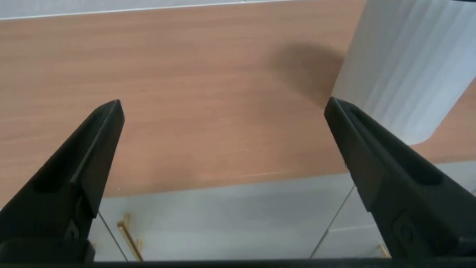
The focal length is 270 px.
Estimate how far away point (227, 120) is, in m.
0.422
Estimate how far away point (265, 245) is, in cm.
55.7
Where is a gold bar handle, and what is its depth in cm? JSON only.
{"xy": [134, 243], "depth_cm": 43.8}
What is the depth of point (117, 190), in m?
0.331
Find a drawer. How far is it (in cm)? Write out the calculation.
Position in the image: (263, 221)
Edge pixels: (115, 237), (333, 215)
Size in pixels = √((333 - 115)² + (237 - 215)²) = 219 px
Physical size ≈ 37.9 cm
Depth = focal length × physical size / size in pixels = 270 × 37.9 / 219 = 46.7 cm
